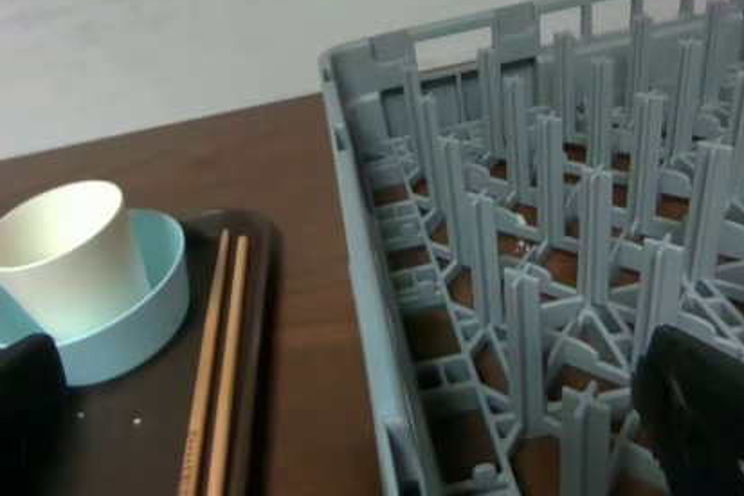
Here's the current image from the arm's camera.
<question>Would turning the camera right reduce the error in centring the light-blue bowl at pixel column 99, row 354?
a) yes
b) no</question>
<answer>b)</answer>
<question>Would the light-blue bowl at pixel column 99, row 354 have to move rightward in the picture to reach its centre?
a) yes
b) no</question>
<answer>a)</answer>
